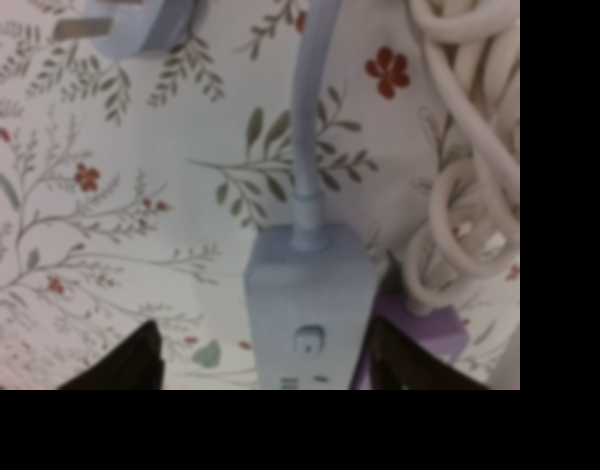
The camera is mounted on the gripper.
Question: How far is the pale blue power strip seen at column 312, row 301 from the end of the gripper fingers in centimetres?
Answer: ~2.5 cm

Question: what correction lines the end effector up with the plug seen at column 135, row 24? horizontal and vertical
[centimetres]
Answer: 3.7 cm left / 10.4 cm up

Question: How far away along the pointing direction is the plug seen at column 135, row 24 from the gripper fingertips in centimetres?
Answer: ~1.6 cm

